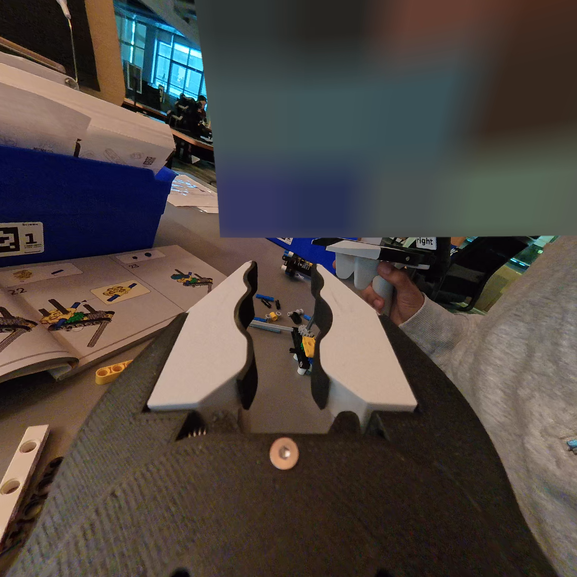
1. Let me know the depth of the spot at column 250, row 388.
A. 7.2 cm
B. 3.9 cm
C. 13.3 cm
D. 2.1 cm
A.
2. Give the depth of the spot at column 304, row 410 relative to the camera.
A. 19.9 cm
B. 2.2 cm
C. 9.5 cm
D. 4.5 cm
A.
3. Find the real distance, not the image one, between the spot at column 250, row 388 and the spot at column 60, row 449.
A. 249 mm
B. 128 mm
B.
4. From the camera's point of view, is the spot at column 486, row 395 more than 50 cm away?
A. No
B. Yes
A.
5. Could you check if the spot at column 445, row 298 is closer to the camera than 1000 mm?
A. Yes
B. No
B.
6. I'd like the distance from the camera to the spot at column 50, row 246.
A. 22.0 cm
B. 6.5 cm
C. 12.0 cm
A.
